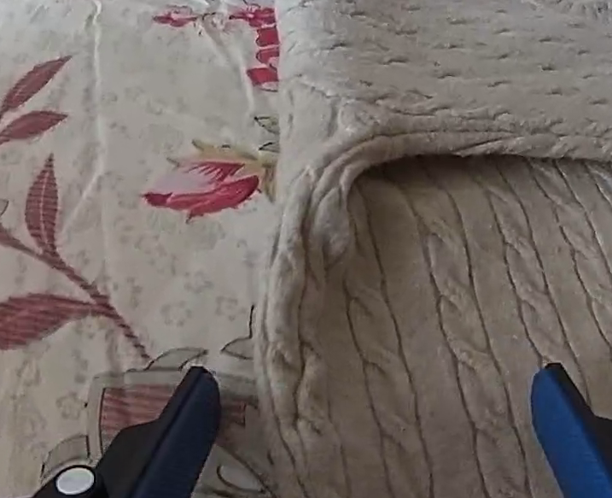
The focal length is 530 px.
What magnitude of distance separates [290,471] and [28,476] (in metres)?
0.065

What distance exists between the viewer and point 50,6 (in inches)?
7.90

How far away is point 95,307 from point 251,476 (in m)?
0.060

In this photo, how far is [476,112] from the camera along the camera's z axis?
15.5cm

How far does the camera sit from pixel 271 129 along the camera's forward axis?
17.4 cm

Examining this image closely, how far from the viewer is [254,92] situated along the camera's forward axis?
18.3 cm

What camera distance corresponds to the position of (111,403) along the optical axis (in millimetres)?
119

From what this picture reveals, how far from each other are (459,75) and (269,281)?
10.1 centimetres

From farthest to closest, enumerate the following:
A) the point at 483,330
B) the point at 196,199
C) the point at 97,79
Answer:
the point at 97,79 > the point at 196,199 > the point at 483,330

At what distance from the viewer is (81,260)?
140 millimetres

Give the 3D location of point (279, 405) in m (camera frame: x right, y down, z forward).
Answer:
(-0.006, 0.034, 0.112)

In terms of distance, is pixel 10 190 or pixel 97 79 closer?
pixel 10 190

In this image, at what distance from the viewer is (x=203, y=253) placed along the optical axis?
0.145 m

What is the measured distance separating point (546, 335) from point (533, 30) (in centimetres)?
14.7

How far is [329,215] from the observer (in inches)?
5.26

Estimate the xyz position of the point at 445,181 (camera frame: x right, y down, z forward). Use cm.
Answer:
(4.2, -2.1, 15.4)

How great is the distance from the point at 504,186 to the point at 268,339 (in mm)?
92

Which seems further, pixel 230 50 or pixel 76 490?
pixel 230 50

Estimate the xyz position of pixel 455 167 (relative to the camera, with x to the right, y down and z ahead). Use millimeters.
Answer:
(47, -26, 160)

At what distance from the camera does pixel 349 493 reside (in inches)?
4.08

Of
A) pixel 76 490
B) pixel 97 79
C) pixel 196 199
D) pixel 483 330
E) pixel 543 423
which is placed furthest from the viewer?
pixel 97 79
